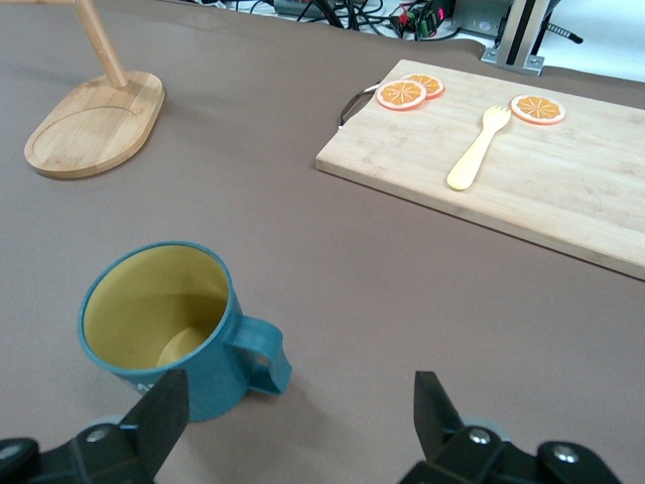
**Question:** If the gripper moves 0.26 meters in the direction it points, is it still short of the cup, or not? Return JSON.
**Answer:** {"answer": false}

**Question:** how much do we shift the wrist sideways to center the fingers on the cup
Use m. Return JSON. Use signs: + is right.
**Answer:** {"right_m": -0.107}

